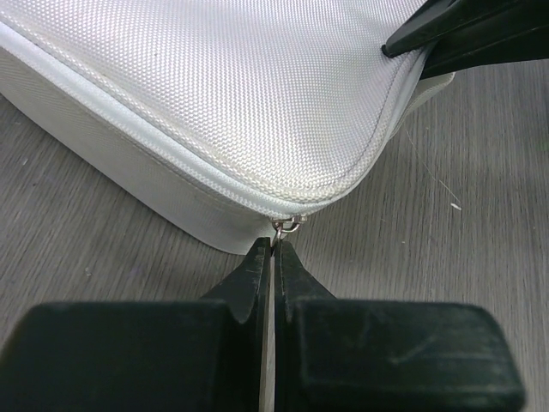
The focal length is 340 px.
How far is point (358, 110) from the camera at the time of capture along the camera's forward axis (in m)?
0.148

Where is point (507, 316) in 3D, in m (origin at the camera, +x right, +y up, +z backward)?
(0.152, -0.071, -0.217)

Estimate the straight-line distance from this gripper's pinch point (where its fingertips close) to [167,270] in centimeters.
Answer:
7.1

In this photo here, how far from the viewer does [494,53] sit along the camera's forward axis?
0.135 m

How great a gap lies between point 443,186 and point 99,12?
23.0 cm

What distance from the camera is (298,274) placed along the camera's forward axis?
0.332 feet

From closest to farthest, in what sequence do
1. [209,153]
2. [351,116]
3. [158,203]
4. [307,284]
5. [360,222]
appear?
[307,284]
[209,153]
[351,116]
[158,203]
[360,222]

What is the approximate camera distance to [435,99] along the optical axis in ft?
0.892

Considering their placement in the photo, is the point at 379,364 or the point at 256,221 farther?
the point at 256,221

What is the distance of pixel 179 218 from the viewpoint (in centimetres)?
18.4

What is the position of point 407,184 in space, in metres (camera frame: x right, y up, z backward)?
(0.094, 0.017, -0.238)

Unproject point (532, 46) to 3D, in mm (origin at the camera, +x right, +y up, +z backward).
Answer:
(97, 61, -125)

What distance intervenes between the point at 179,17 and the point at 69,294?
14.6 cm

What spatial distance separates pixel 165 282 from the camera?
0.605ft

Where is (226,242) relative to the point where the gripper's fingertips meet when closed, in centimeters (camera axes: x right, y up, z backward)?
(-2.4, -0.2, -3.7)

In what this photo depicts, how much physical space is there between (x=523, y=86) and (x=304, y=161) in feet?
0.930

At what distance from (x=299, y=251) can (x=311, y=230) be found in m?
0.016

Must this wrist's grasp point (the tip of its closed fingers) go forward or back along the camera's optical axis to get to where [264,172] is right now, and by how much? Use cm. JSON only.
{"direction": "back", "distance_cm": 2.2}

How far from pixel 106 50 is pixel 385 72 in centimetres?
12.1

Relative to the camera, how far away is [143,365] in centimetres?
3.1

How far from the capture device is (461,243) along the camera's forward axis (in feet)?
0.753

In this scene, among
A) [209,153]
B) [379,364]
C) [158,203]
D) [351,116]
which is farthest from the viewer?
[158,203]

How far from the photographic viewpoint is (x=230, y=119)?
0.130 meters

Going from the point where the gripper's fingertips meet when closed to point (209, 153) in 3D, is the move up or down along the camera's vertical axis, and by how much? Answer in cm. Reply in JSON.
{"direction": "up", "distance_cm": 3.7}

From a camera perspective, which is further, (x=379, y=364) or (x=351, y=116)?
(x=351, y=116)

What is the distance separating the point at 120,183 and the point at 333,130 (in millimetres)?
124
